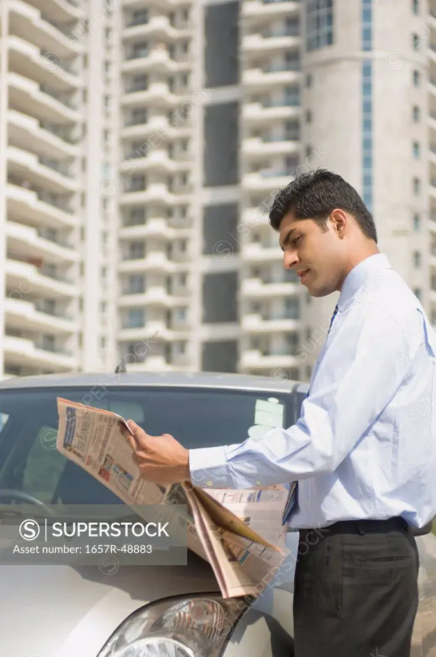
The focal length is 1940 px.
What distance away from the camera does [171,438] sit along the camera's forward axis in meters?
4.25

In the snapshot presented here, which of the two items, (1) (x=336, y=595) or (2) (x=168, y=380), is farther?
(2) (x=168, y=380)

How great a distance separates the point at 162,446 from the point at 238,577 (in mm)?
479

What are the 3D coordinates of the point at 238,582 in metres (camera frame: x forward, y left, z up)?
(4.48, -0.05, -0.59)

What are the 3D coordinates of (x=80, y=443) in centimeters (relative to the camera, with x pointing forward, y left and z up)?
(466, 33, -28)

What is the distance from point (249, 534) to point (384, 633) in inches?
16.8

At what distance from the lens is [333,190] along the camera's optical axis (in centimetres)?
446

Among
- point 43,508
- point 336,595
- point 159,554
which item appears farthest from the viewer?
point 43,508

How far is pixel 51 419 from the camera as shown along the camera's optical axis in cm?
700

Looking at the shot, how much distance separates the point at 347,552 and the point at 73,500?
220cm

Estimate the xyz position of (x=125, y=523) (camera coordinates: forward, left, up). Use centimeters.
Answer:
(541, 26, -55)

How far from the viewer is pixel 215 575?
15.8 ft

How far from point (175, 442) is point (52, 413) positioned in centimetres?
275

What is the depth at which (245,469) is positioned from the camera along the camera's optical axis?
4.08 meters

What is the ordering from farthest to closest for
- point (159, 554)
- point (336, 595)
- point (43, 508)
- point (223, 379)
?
point (223, 379)
point (43, 508)
point (159, 554)
point (336, 595)

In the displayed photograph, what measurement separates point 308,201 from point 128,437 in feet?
2.29

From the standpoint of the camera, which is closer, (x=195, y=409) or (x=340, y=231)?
(x=340, y=231)

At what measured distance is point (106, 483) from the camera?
4861 millimetres

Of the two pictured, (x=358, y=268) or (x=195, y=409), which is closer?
(x=358, y=268)

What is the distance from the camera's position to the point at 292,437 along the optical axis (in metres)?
4.02

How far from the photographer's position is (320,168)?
500 centimetres

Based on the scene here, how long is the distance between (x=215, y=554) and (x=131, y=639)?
0.29m

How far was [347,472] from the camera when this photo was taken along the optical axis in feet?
13.8
